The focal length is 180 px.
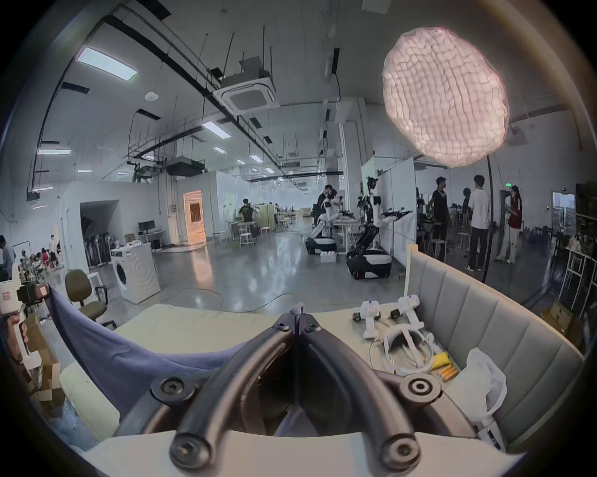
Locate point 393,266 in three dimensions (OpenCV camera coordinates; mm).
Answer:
(1696, 501, 2854)

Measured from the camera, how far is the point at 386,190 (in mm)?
3284

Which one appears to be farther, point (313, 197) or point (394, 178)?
point (313, 197)

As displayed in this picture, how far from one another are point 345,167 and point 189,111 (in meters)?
5.949

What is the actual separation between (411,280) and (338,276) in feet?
6.171

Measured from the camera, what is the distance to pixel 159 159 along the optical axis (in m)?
5.600

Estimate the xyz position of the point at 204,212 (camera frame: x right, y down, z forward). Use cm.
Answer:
(-404.1, -111.4, 679.6)

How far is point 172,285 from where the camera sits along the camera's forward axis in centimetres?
258.1

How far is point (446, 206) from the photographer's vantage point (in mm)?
3120

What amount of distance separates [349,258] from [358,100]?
599.1 cm

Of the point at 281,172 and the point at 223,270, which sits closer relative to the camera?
the point at 223,270

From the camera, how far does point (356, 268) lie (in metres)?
2.519

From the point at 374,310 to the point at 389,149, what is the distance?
8.320 meters

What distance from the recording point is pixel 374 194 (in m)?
2.443

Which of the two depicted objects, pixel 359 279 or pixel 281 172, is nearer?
pixel 359 279

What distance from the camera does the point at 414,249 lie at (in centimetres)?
93.9

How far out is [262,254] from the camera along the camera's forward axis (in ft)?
14.857

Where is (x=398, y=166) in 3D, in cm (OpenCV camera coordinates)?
(170.5, -123.9, 256.6)

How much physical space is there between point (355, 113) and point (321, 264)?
552.2 centimetres

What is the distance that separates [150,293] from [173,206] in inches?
236.65

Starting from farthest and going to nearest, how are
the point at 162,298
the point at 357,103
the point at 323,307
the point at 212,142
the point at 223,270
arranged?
the point at 212,142 → the point at 357,103 → the point at 223,270 → the point at 162,298 → the point at 323,307

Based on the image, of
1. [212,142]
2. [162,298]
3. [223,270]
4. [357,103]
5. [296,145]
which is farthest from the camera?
[296,145]

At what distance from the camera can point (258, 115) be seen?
5.840 metres
